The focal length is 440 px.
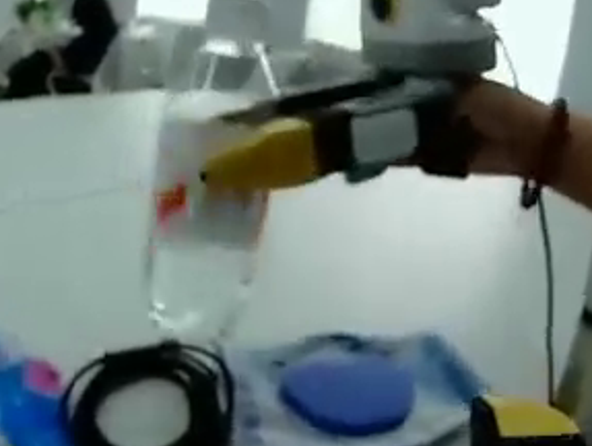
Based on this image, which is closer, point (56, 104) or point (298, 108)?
point (298, 108)

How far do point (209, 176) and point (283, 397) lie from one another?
0.187 m

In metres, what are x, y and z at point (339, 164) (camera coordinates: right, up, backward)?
(0.019, 0.026, -0.192)

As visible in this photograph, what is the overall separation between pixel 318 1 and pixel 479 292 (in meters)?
2.726

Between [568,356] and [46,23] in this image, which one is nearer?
[568,356]

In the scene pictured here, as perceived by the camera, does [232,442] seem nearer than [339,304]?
Yes

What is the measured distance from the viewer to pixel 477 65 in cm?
21.8

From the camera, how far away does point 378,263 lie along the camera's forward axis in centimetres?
51.8

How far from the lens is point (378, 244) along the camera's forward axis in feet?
1.856

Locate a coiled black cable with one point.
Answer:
[147,403]

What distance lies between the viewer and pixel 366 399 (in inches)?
11.86

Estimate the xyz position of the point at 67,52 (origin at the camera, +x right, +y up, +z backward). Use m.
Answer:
(-1.332, 1.028, -2.211)

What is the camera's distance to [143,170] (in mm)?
634

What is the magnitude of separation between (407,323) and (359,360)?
9.7 centimetres

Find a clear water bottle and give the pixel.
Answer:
[205, 219]

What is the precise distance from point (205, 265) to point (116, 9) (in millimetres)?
5010

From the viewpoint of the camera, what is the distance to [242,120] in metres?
0.188

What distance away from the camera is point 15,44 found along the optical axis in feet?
7.798

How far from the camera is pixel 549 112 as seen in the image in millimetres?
230
